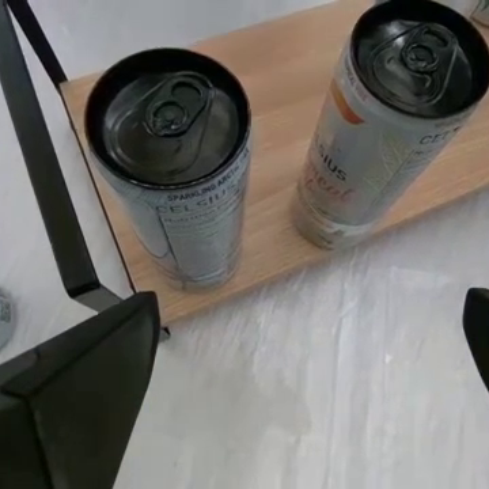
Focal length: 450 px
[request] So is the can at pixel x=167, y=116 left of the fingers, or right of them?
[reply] That's left.
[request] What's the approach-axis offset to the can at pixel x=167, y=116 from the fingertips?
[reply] About 0.058 m.
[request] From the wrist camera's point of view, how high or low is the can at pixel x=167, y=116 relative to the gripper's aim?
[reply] Looks like 0.044 m up.
